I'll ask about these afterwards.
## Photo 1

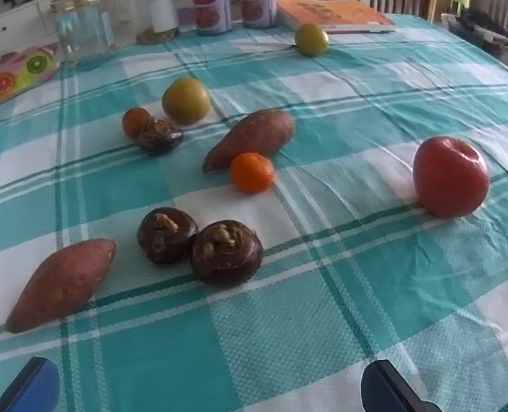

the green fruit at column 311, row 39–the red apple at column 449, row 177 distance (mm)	333
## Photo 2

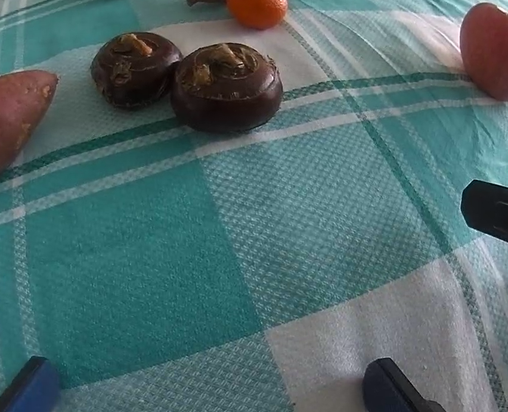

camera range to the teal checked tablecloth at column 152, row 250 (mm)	123
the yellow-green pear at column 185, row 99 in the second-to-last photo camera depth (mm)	356
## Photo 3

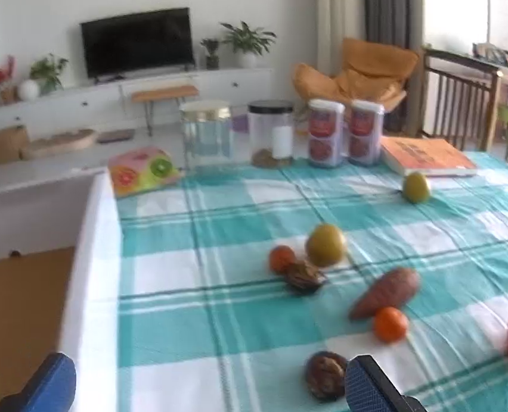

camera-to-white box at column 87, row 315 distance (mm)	222
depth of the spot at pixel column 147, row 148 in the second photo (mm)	147
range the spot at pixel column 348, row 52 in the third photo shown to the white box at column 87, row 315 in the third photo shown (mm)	2707
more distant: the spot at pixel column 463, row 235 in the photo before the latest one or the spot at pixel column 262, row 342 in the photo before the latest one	spot at pixel column 463, row 235 in the photo before the latest one
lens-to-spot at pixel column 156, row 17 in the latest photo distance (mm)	2577
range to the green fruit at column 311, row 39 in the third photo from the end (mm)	497
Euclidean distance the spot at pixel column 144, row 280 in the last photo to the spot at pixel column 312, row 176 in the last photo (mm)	372
